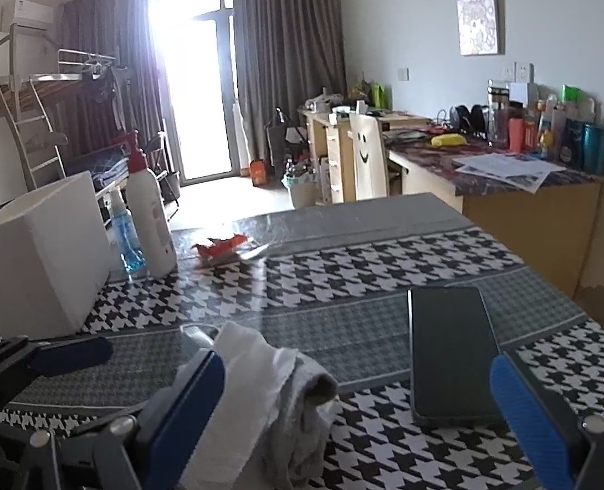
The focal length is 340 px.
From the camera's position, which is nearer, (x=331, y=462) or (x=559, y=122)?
(x=331, y=462)

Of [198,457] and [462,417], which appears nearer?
[198,457]

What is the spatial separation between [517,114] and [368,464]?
117.2 centimetres

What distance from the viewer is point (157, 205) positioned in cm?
42.6

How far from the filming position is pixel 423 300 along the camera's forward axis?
1.014 ft

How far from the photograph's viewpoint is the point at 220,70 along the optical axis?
3453 millimetres

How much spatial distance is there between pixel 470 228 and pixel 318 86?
3504 millimetres

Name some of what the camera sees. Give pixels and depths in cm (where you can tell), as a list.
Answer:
- white box (41,252)
- dark phone (450,352): 24.4 cm

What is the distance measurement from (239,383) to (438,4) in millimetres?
1955

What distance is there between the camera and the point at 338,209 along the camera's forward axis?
1.927ft

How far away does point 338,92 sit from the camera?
3527mm

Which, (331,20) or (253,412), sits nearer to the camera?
(253,412)

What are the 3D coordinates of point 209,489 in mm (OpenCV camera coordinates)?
(-58, 134, 149)

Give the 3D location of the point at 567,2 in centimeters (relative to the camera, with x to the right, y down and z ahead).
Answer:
(79.6, -81.4, 62.2)

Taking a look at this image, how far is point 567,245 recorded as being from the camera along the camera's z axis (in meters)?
0.78

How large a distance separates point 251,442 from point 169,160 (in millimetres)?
3879

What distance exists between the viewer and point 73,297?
0.35 meters

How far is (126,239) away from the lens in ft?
1.52
